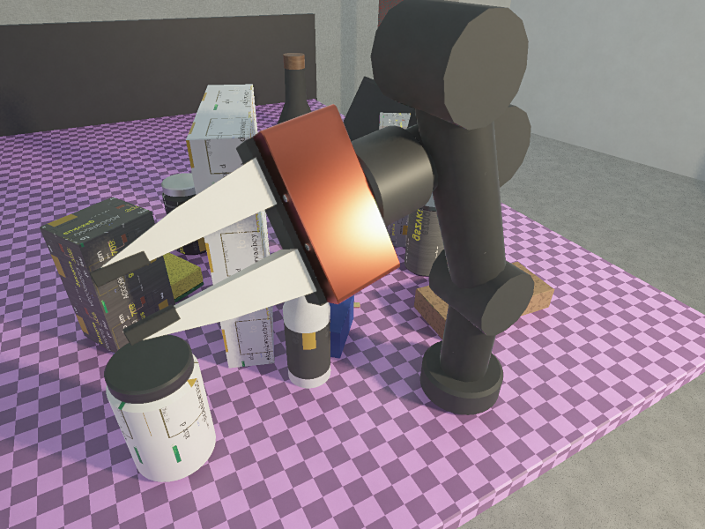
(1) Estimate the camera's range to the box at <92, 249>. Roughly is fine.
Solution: about 0.49 meters
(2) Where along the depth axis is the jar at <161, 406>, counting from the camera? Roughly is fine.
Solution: about 0.38 meters
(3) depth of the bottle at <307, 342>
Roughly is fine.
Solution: about 0.49 meters
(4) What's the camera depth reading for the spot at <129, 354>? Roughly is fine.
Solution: about 0.40 meters
